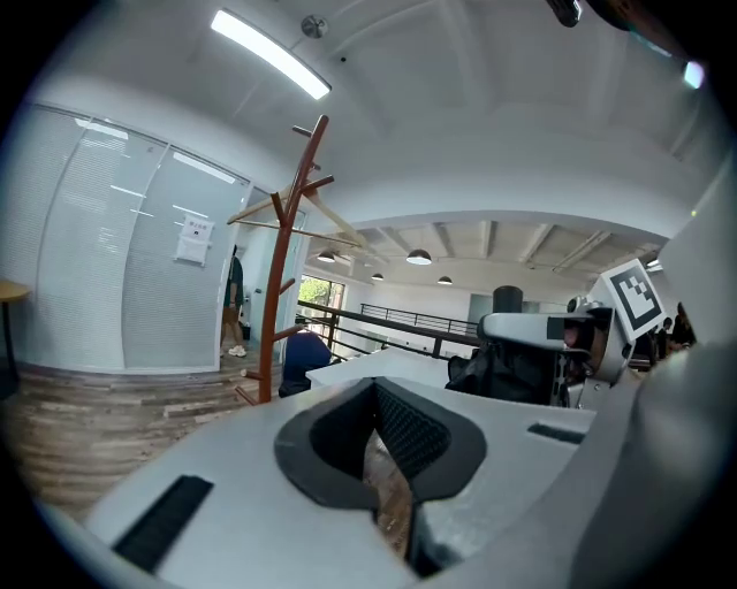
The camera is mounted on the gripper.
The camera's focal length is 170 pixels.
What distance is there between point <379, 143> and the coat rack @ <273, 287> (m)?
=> 3.0m
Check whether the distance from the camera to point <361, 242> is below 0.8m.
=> Yes
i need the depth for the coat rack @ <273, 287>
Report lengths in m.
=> 0.4m
